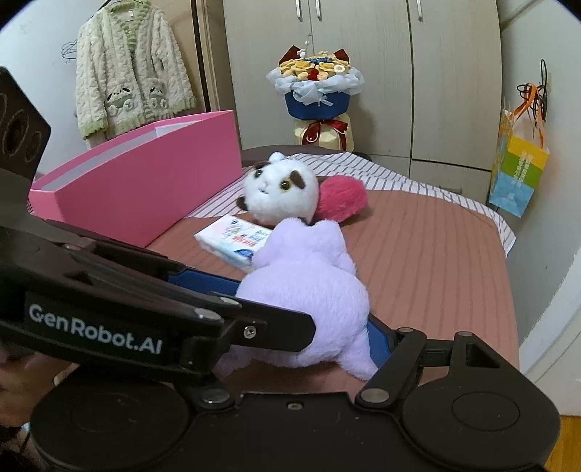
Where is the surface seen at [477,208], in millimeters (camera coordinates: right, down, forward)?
(251, -67, 304)

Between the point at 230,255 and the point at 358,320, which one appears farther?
the point at 230,255

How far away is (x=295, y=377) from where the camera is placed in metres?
0.15

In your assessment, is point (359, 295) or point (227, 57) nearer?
point (359, 295)

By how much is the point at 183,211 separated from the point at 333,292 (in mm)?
262

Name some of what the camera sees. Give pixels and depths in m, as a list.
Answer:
- red-pink plush (341, 198): 0.256 m
- white cat-face plush (279, 189): 0.230 m
- colourful gift bag (519, 170): 0.430 m
- wrapped bouquet (316, 94): 0.636 m
- tissue pack (232, 239): 0.233 m
- open pink box (145, 181): 0.252 m

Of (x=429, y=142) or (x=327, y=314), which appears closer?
(x=327, y=314)

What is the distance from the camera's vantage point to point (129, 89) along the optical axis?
0.78 m

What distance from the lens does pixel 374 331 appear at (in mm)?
118

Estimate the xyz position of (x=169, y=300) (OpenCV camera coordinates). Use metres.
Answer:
(-0.034, 0.012, 0.069)

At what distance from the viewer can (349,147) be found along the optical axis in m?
0.81

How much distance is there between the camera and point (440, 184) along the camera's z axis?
917 mm

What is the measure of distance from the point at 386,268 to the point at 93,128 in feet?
3.60

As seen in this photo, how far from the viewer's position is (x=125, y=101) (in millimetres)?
795

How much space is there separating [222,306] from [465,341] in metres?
0.08

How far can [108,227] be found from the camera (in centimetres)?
22.3

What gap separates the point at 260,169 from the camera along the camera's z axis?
244mm

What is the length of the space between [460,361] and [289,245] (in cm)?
10.4
